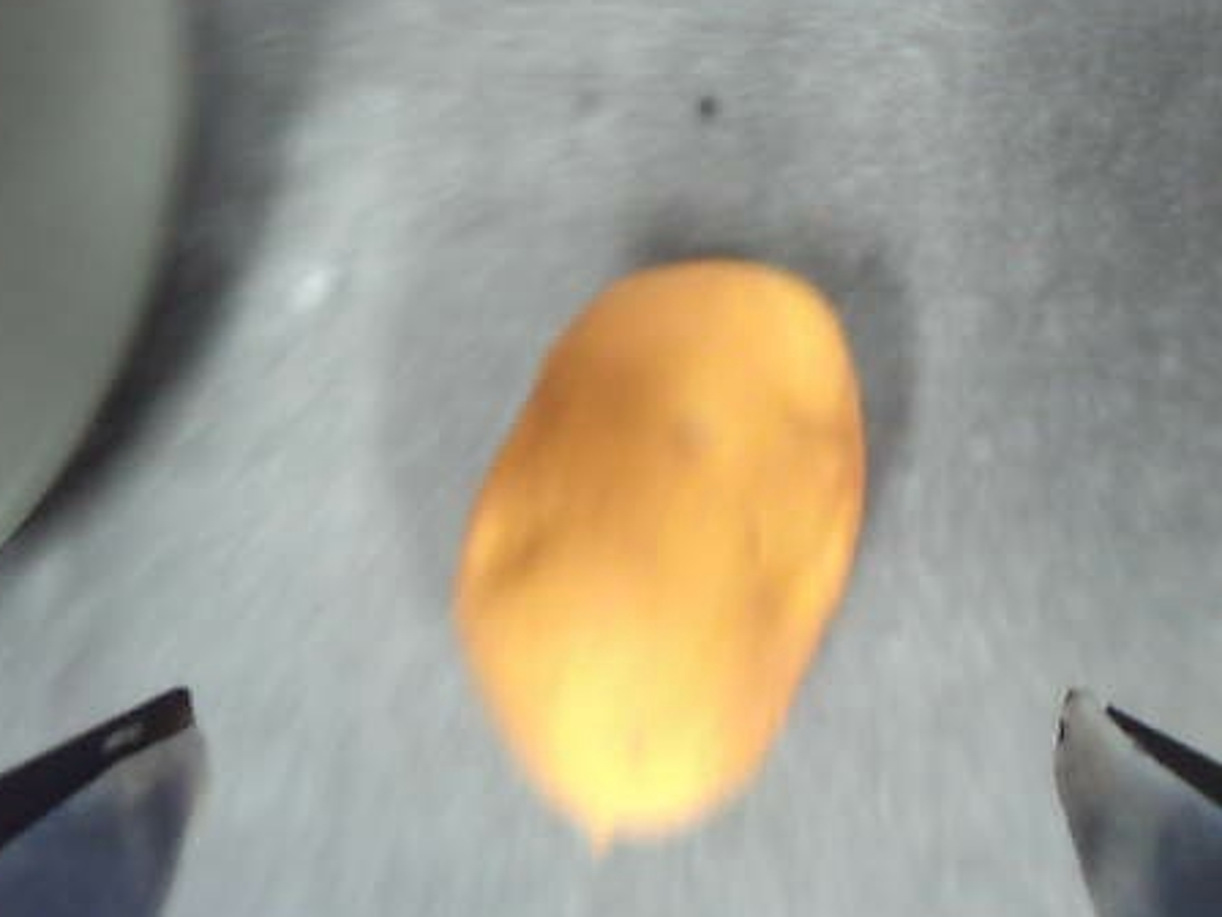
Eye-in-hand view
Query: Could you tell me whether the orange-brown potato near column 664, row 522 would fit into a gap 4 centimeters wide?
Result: No
